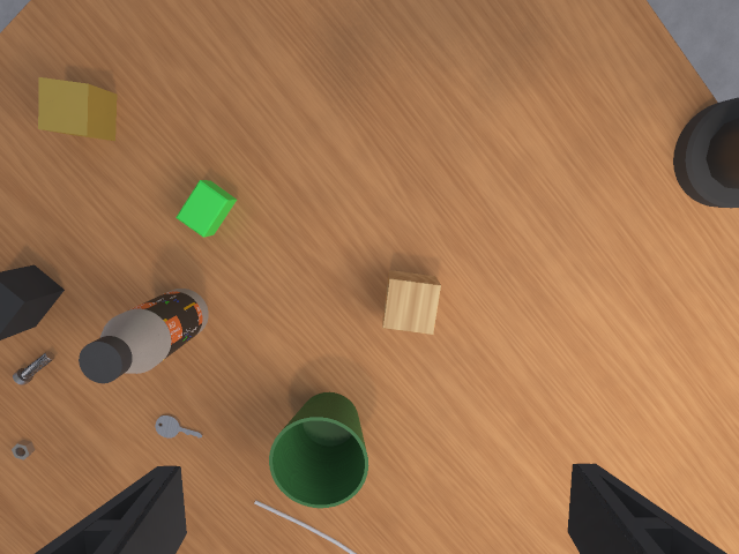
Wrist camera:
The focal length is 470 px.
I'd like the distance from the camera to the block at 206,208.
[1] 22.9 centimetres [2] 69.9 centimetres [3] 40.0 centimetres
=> [3]
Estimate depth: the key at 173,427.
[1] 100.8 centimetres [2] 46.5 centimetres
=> [2]
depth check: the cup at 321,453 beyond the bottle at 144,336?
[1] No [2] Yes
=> [2]
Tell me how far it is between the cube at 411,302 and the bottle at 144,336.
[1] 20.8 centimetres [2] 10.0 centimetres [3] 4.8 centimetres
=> [1]
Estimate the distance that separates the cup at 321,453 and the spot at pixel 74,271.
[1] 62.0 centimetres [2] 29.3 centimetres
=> [2]
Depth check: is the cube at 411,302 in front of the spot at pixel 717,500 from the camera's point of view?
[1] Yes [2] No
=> [1]
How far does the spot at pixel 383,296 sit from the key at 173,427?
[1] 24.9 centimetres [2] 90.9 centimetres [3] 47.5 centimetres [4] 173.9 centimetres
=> [1]
